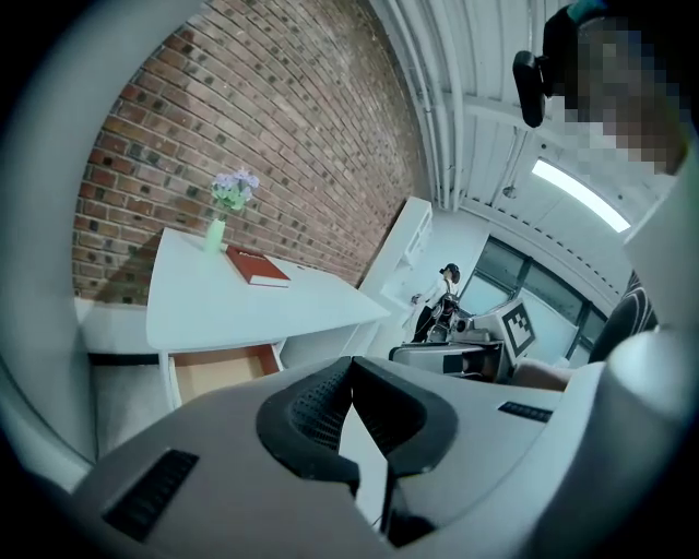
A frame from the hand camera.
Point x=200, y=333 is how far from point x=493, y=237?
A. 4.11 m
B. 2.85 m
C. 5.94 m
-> A
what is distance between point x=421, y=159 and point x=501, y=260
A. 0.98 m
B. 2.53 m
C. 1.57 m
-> B
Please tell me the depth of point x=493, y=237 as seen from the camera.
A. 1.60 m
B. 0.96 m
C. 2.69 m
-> C
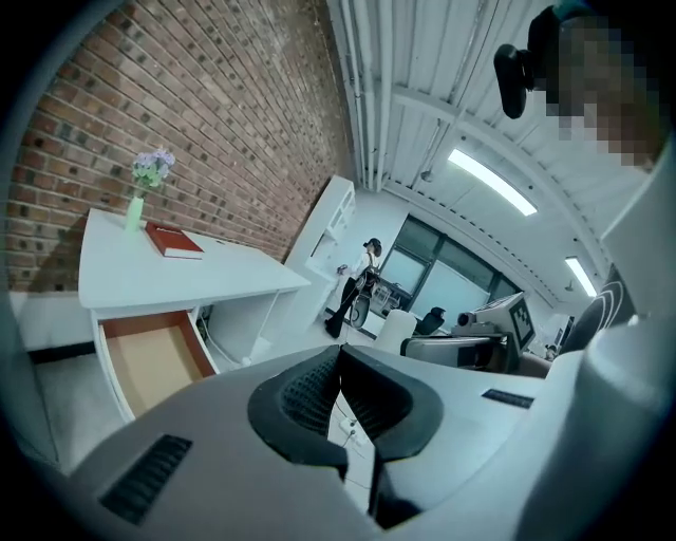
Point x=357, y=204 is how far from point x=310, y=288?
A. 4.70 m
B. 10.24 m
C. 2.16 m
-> C
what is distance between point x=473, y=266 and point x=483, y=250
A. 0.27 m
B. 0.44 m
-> B
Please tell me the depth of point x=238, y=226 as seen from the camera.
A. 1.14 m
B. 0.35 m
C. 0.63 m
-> A
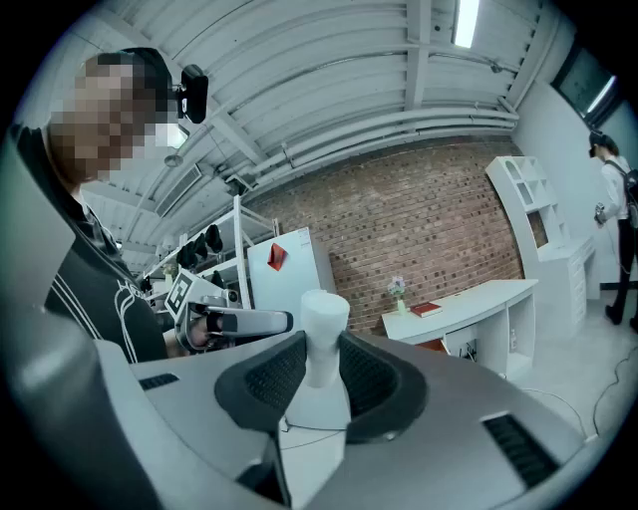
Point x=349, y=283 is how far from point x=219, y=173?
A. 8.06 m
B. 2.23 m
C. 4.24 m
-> B
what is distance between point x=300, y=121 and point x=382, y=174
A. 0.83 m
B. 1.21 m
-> B
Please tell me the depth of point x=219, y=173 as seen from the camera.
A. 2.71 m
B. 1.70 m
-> B
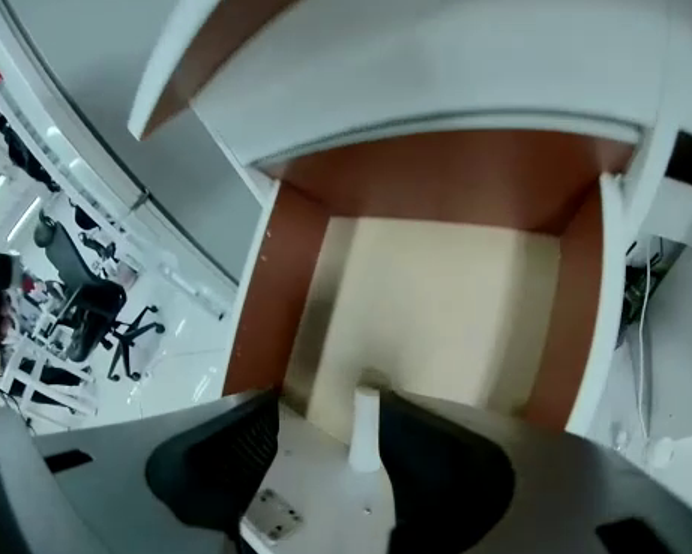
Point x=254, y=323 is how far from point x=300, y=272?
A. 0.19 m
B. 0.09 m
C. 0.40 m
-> B
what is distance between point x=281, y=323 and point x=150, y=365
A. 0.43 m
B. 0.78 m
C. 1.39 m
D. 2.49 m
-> C
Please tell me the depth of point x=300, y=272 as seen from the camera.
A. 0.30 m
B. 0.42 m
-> A
